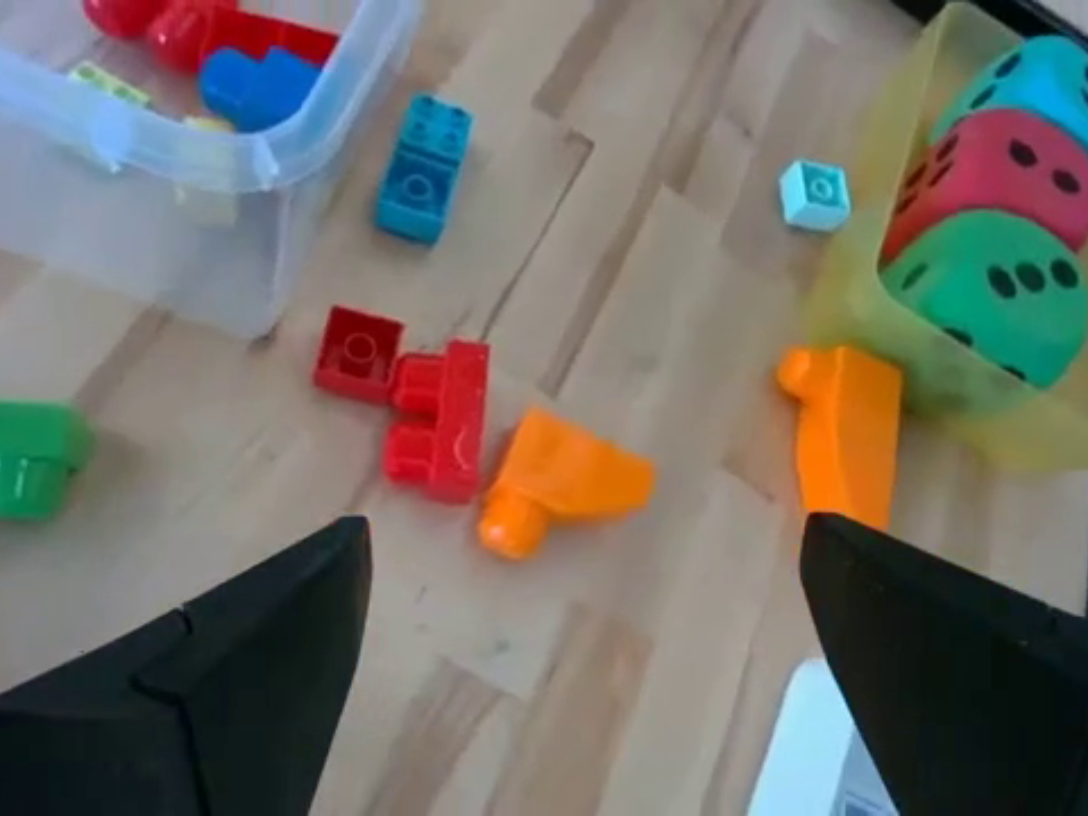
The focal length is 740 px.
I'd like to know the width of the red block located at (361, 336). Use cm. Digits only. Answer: 3.1
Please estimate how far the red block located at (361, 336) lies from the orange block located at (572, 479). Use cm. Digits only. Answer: 10.7
